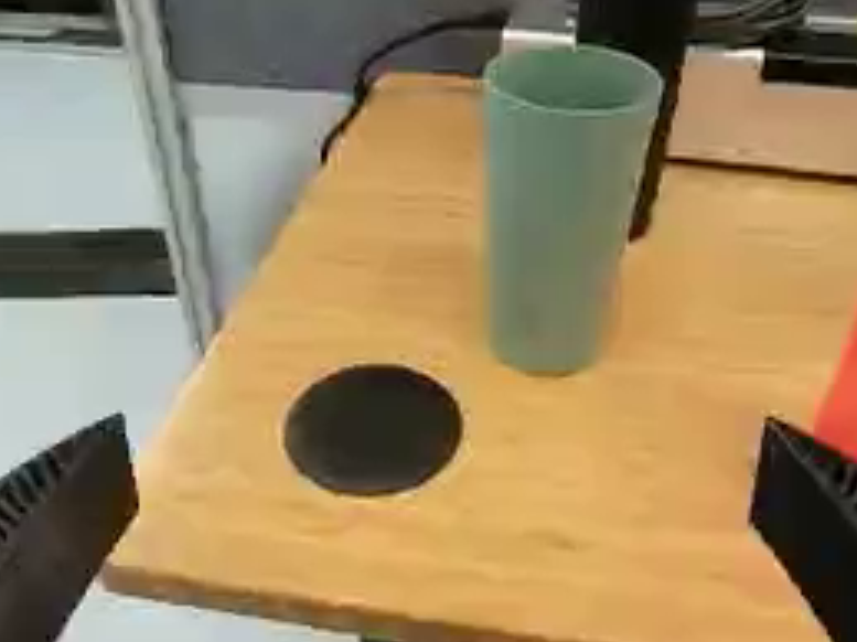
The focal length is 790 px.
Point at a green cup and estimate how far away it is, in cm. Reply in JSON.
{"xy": [560, 216], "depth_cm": 39.0}
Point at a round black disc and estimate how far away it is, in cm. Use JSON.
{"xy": [368, 431], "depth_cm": 41.4}
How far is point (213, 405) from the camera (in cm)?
43.2
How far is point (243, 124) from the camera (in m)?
0.960
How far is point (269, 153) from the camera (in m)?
0.980
